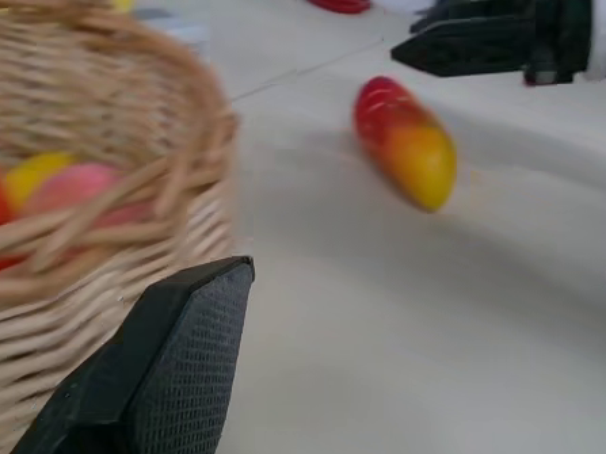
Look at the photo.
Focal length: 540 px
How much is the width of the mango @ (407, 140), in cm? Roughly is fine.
Somewhere near 5 cm.
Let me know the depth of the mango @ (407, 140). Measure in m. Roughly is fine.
The mango @ (407, 140) sits about 0.32 m away.
